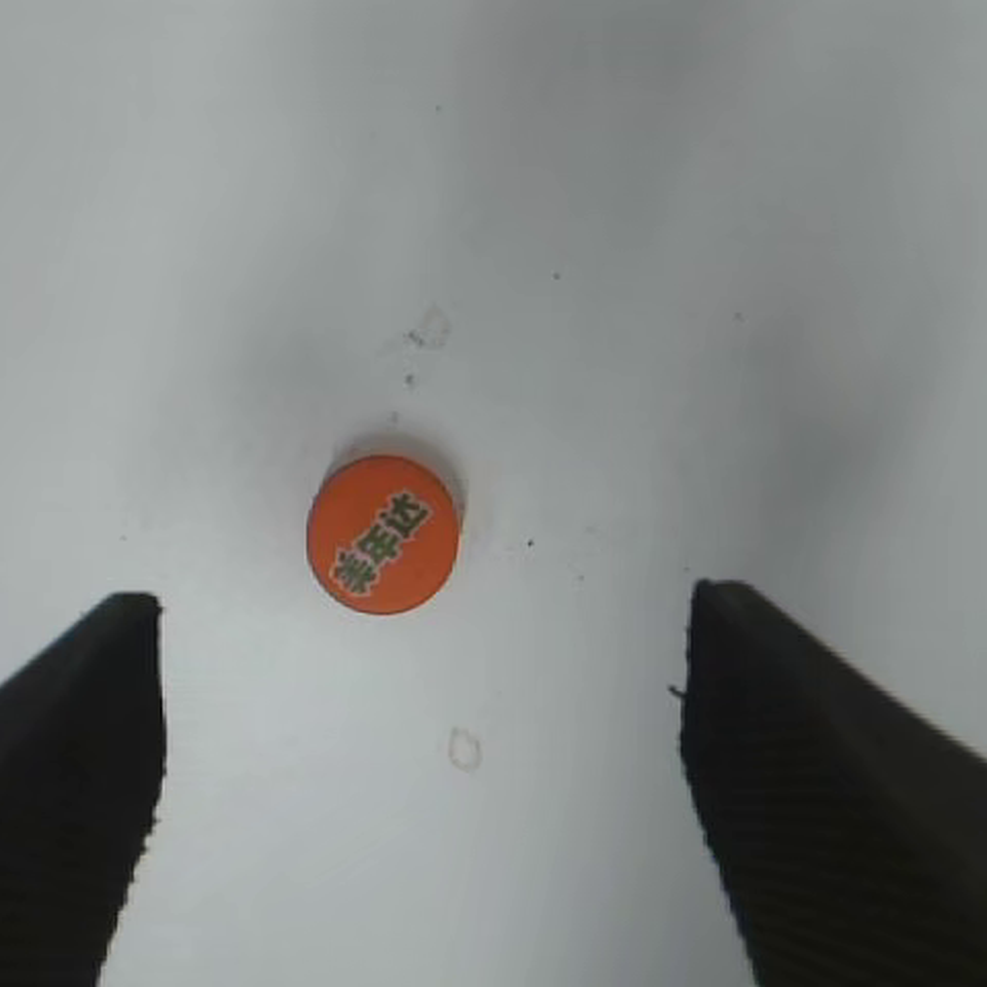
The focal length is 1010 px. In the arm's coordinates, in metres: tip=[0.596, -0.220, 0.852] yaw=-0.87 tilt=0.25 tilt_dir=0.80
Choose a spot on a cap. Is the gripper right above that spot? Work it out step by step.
Cap: pixel (381, 531)
Where the gripper would land: (433, 539)
Error right in the image ≈ -0.009 m
Error up in the image ≈ 0.002 m
Image right, in the arm's axes = (cos(yaw), sin(yaw)) = (cos(-0.87), sin(-0.87)) = (0.645, -0.764)
Image up, in the arm's axes = (-sin(yaw), cos(yaw)) = (0.764, 0.645)
Move = error right × image right + error up × image up = -0.009 × (0.645, -0.764) + 0.002 × (0.764, 0.645) = (-0.004, 0.008) m
Goal = tip + move = (0.596, -0.220) + (-0.004, 0.008) = (0.592, -0.212) m
Distance to move = √((-0.004)² + 0.008²) = 0.009 m
Lined up (within 0.02 m)? 0.009 < 0.02, so yes
